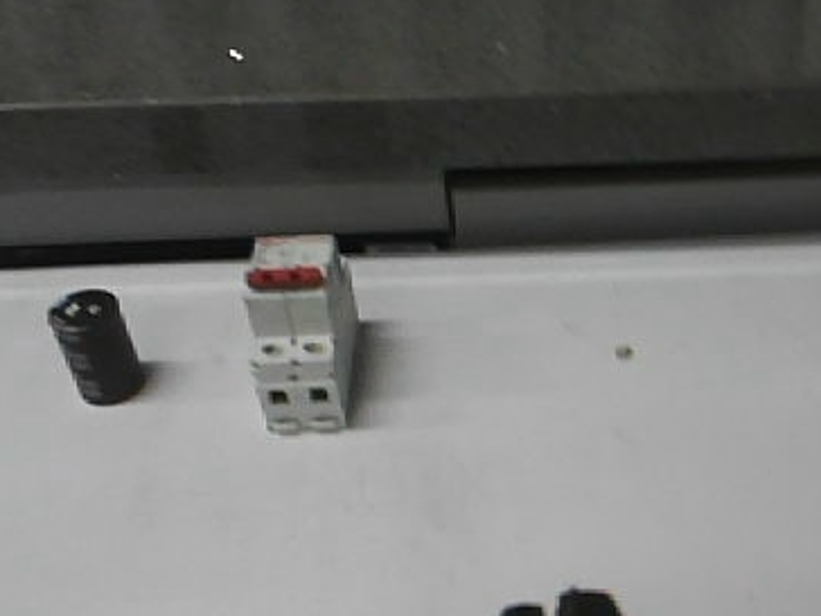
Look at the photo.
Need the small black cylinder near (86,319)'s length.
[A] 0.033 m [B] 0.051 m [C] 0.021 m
[B]
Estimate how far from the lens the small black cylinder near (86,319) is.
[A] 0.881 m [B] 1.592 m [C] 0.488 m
[C]
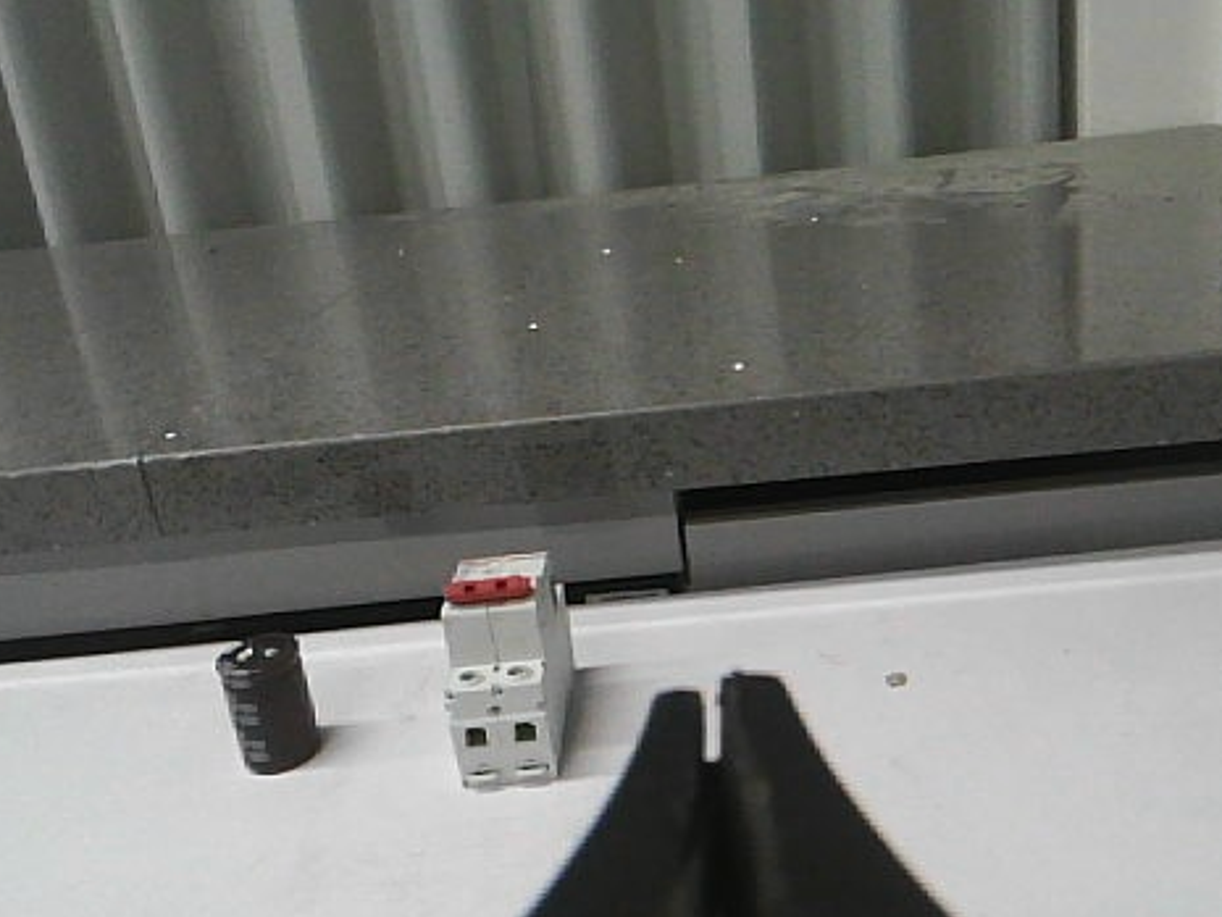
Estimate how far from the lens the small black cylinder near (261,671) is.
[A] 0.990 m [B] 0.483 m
[B]
